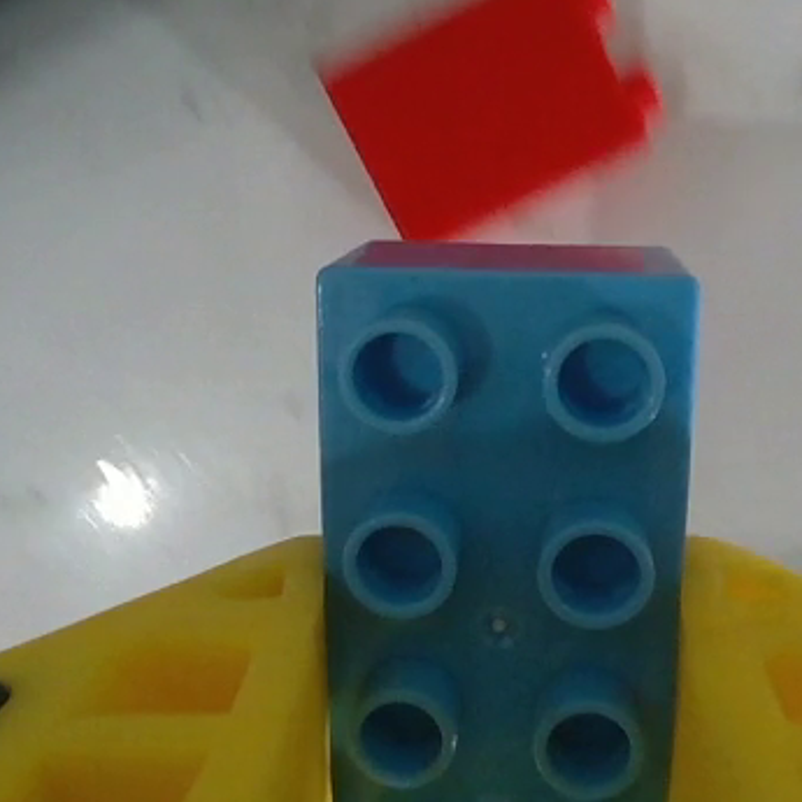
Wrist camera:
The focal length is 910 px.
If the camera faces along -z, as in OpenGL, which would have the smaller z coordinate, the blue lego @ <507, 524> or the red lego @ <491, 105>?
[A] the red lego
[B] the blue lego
A
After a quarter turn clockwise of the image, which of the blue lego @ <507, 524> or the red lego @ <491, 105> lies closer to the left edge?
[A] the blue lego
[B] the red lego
A
